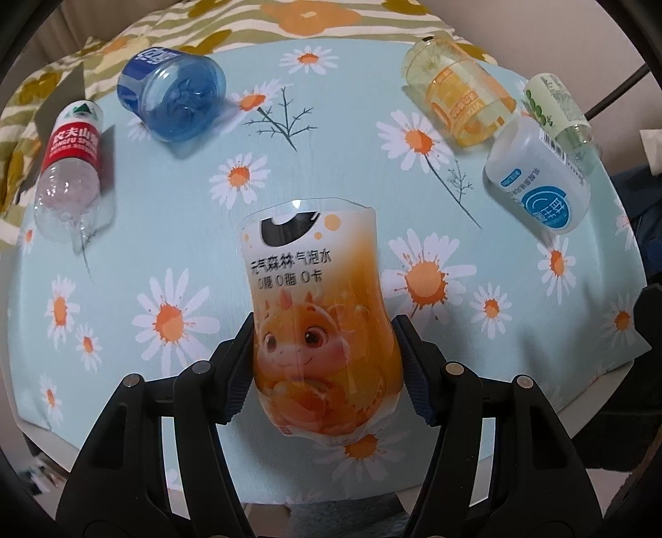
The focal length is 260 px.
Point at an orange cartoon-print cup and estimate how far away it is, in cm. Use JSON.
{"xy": [327, 365], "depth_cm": 7.3}
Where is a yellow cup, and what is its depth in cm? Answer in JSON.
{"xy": [454, 85], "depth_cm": 13.2}
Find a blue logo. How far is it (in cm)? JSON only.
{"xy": [545, 202], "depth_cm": 12.3}
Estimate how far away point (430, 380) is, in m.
0.07
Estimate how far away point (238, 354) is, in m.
0.08
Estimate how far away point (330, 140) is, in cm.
16.4
